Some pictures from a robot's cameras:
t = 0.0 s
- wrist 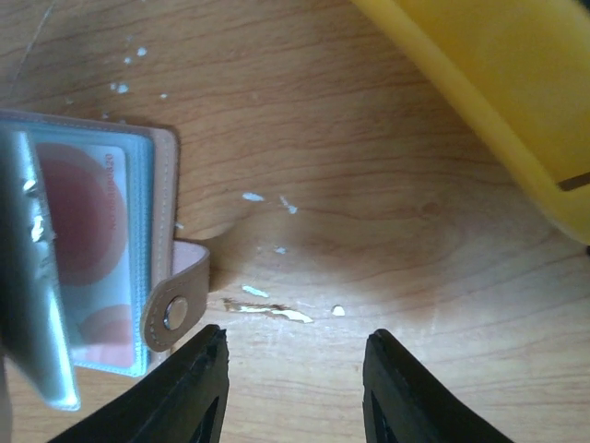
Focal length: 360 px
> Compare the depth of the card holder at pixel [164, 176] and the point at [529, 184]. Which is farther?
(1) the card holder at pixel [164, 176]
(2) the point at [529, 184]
1
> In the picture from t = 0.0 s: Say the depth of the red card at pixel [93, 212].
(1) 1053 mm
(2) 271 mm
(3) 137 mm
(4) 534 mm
3
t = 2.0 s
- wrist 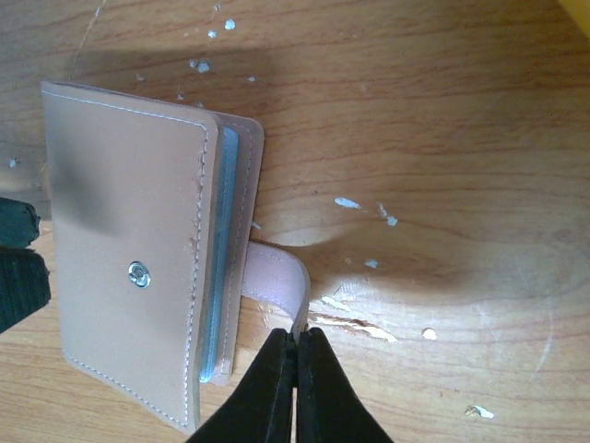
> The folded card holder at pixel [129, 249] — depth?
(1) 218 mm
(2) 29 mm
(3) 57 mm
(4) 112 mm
4
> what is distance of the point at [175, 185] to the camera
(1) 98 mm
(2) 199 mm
1
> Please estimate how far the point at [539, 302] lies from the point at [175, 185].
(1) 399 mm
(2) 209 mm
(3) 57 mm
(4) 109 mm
4
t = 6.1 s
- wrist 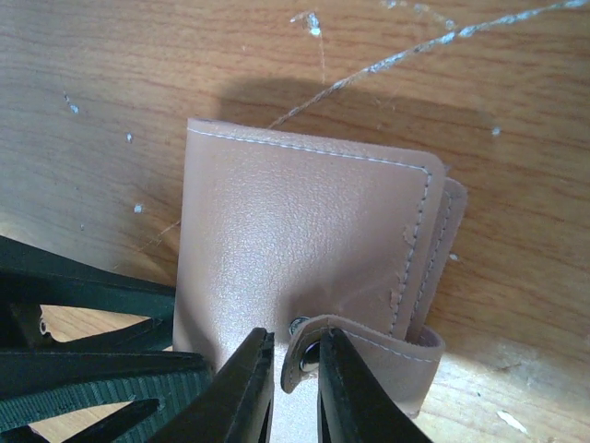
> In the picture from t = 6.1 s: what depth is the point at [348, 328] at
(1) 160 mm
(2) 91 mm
2
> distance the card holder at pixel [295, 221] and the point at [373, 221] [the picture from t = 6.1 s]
20 mm
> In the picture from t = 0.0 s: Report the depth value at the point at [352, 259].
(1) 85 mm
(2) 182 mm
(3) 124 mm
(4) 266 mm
3
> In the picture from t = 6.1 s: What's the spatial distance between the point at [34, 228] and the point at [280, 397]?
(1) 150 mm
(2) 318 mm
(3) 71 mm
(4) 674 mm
1
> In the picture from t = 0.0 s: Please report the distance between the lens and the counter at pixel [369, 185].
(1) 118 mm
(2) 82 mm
1
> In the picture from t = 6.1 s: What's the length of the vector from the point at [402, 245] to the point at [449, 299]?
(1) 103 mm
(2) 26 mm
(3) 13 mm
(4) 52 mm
2
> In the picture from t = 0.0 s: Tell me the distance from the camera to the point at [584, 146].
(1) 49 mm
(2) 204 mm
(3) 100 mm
3
